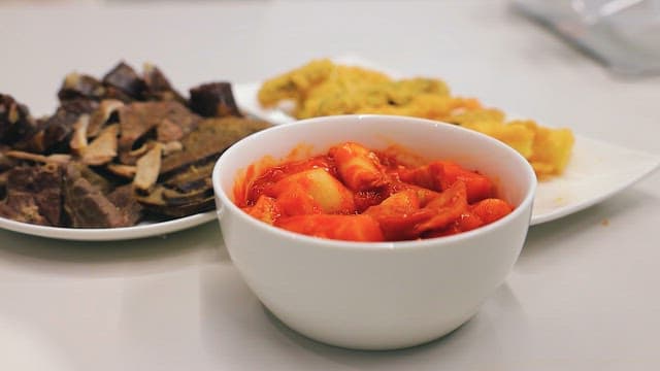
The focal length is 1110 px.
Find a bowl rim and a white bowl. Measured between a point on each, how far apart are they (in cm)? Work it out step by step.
Bowl rim: at (369, 244), depth ≈ 46.2 cm
White bowl: at (376, 270), depth ≈ 46.5 cm
Difference in the image plane ≈ 1.1 cm
Depth difference = 46.5 − 46.2 = 0.3 cm
Total distance = √(difference in the image plane² + depth difference²) = √(1.1² + 0.3²) = 1.1 cm
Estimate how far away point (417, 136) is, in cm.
58.5
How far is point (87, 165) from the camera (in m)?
0.630
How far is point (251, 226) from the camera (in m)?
0.485
